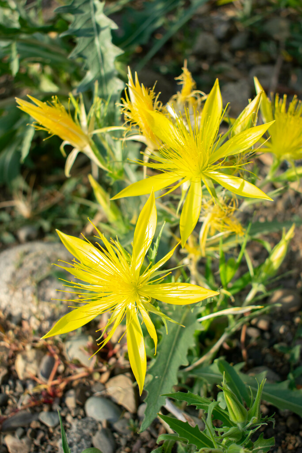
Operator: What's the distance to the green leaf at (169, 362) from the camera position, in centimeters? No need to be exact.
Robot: Around 30 cm
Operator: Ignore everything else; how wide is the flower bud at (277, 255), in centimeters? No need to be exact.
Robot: Around 1 cm
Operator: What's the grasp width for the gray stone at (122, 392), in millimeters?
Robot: Around 19 mm
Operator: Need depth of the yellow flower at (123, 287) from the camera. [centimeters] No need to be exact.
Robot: Around 27 cm
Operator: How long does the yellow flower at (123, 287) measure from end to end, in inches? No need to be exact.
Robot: Around 5 in
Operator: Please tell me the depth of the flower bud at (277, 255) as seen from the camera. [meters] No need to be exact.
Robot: Around 0.30 m
